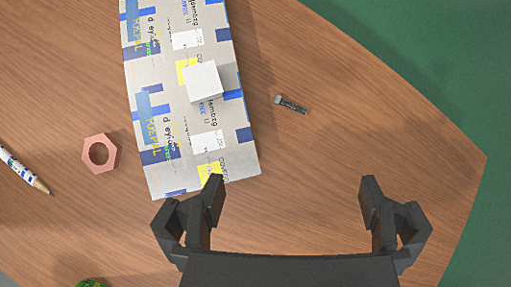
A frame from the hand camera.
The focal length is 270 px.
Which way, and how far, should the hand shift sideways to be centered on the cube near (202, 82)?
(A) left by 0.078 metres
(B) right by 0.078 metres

(A) left by 0.078 metres

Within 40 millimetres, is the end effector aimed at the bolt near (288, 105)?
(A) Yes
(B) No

(A) Yes

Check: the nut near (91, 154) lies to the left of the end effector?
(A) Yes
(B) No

(A) Yes

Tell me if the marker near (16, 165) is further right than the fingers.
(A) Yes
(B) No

(B) No

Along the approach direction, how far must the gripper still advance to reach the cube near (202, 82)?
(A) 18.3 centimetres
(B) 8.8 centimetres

(B) 8.8 centimetres

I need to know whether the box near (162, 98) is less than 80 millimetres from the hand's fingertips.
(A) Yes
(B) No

(B) No

